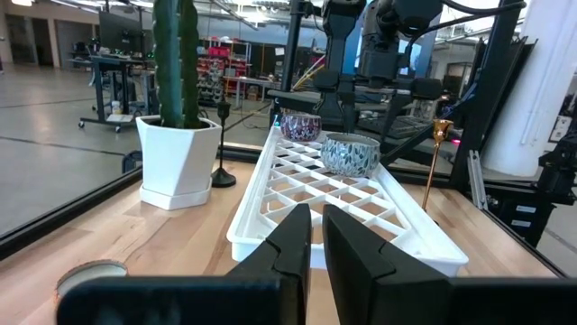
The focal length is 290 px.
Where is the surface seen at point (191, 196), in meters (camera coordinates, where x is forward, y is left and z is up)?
(0.505, 0.172, -0.053)

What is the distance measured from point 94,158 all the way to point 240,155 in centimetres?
246.0

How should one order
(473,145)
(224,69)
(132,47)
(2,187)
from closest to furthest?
1. (473,145)
2. (2,187)
3. (132,47)
4. (224,69)

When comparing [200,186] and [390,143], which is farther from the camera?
[390,143]

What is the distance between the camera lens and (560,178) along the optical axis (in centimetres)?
70.9

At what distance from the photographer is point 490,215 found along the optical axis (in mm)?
623

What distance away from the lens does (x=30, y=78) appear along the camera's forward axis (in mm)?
4605

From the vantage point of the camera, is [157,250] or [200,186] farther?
[200,186]

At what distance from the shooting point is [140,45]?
3.427 meters

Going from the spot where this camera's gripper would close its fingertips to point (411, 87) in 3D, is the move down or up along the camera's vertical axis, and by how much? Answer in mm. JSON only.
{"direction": "up", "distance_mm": 133}

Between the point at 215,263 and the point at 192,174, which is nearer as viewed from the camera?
the point at 215,263

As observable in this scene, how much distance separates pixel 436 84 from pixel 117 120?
12.421 feet

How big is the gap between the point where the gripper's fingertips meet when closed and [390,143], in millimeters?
769

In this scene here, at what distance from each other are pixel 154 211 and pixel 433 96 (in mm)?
465

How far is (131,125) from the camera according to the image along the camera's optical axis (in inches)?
140.87

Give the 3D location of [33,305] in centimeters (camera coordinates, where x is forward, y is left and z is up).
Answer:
(28.5, 25.3, -13.7)

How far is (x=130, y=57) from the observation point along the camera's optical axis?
339.6cm

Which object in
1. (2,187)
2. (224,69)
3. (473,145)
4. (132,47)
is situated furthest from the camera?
(224,69)

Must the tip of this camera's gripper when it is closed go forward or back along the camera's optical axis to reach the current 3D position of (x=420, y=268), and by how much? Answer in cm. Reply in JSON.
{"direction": "back", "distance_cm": 4.9}

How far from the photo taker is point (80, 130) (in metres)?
3.309

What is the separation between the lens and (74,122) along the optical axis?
359.5 cm

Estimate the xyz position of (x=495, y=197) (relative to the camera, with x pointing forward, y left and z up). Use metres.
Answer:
(0.732, -0.516, -0.080)

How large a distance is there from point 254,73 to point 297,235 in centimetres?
467.4

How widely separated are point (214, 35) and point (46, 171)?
3074 mm

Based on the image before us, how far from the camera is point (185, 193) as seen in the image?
499 mm

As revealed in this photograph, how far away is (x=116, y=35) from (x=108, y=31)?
0.277 feet

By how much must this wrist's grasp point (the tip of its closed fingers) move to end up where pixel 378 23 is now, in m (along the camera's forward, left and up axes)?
(0.297, -0.112, 0.219)
